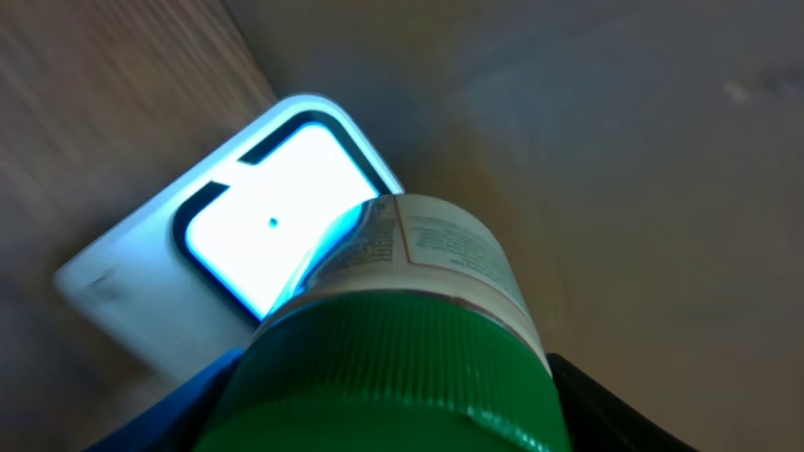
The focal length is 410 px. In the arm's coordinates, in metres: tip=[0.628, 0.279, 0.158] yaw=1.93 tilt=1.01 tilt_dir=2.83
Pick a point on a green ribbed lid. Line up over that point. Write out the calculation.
Green ribbed lid: pixel (386, 371)
Spot straight below the gripper: (397, 373)
Gap right in the image ~ -0.027 m
Gap up in the image ~ 0.003 m
Image right, in the arm's axes = (cos(yaw), sin(yaw)) = (cos(1.93), sin(1.93)) = (-0.352, 0.936)
Image up, in the arm's axes = (-sin(yaw), cos(yaw)) = (-0.936, -0.352)
Move = gap right * image right + gap up * image up = -0.027 * (-0.352, 0.936) + 0.003 * (-0.936, -0.352) = (0.007, -0.026) m
Target = tip + move = (0.628, 0.279) + (0.007, -0.026) = (0.635, 0.253) m
Length of the move = sqrt(0.007**2 + (-0.026)**2) = 0.027 m
Already lined up (within 0.02 m)? 0.027 >= 0.02, so no
